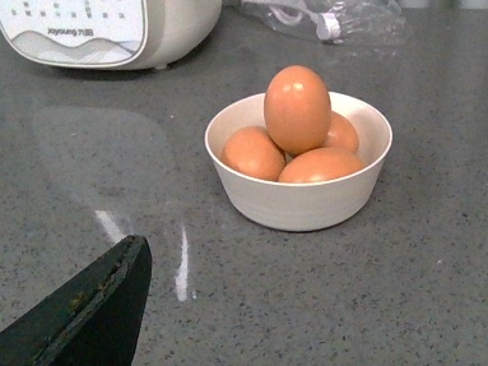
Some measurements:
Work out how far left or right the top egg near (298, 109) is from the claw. 0.5 in to the left.
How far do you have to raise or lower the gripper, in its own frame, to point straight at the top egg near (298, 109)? 2.6 in down.
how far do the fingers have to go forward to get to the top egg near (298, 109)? About 7.6 in.
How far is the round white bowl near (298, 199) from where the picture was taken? About 11.1 in.
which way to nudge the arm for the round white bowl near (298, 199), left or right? Left.
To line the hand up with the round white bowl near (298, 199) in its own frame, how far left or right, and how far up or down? 0.5 in to the left, then 4.0 in down.
